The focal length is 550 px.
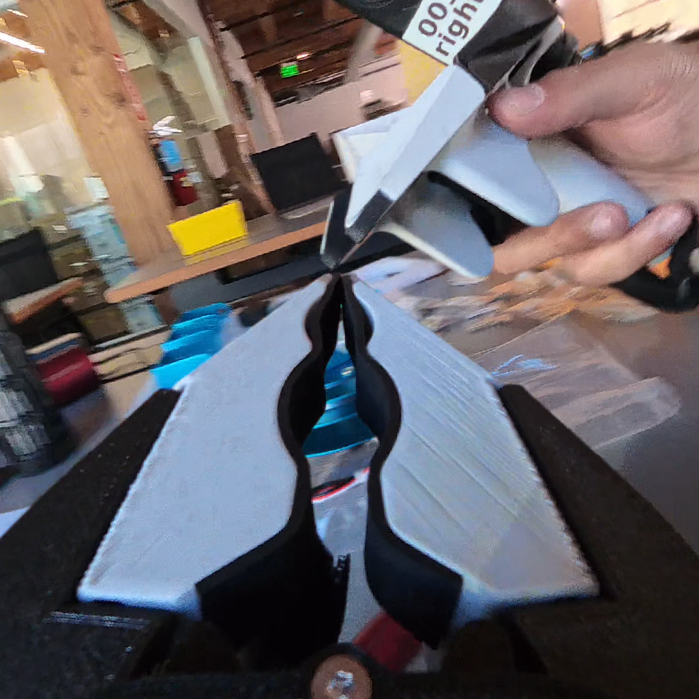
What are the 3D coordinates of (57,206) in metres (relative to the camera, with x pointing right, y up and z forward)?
(-2.261, 1.105, 4.205)

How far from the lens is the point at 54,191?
4.176m

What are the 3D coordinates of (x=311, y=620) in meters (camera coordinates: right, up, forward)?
(-0.017, -0.122, 0.251)

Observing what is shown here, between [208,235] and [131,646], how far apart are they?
66.65 inches

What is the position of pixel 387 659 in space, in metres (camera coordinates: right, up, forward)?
(0.014, -0.115, 0.206)

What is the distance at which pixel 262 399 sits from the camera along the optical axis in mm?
92

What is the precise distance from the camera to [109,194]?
8.621 ft

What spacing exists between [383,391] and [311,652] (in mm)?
185

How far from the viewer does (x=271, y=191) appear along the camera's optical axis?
2.385 m

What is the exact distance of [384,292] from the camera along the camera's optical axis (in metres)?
0.644

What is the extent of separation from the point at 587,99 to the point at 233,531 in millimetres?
182

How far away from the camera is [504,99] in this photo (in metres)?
0.180

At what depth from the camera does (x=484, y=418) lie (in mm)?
89

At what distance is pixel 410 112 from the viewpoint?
16.7 centimetres

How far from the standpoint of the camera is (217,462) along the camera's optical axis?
81 millimetres
